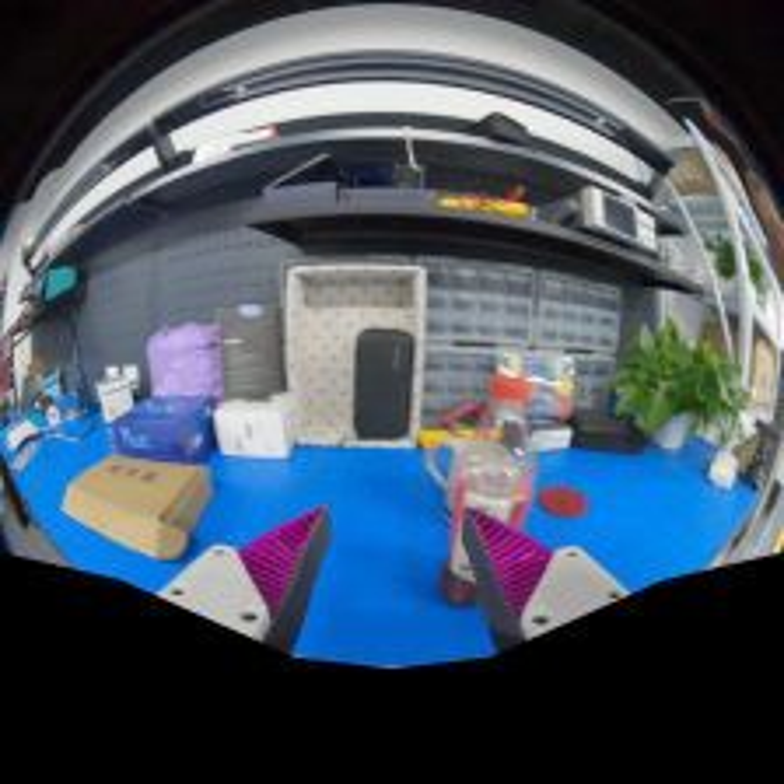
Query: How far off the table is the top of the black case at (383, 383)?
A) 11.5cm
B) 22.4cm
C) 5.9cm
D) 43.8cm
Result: B)
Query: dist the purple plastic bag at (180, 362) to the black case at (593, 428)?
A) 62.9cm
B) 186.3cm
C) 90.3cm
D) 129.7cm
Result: C)
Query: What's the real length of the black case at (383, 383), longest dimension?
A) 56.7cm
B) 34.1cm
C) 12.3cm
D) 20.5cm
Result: D)
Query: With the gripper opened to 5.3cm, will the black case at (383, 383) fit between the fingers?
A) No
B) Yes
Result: A)
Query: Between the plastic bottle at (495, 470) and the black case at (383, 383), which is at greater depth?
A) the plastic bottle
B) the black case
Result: B)
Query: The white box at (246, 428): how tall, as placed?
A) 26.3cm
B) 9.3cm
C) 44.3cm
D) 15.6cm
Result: B)
